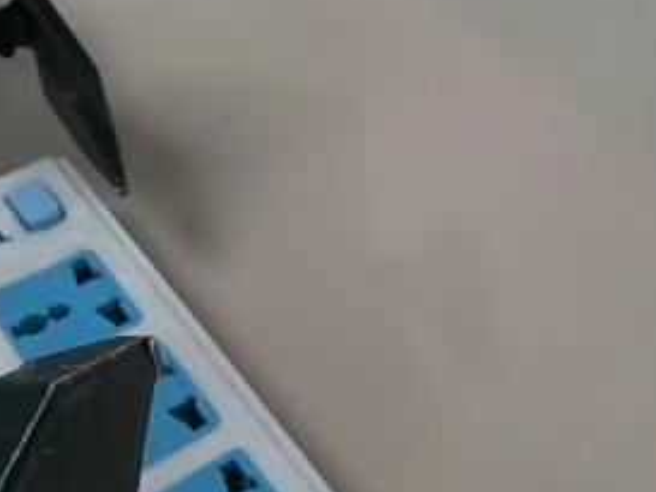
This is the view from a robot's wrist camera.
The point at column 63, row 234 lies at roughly 11.3 inches from the camera.
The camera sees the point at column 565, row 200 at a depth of 13.9 inches.
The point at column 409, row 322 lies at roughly 12.2 inches from the camera.
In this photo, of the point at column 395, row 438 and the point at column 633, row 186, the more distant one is the point at column 633, row 186.
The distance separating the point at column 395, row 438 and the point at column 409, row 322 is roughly 1.7 inches.
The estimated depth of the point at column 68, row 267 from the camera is 10.9 inches.
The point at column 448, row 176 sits 14.1 inches from the camera.
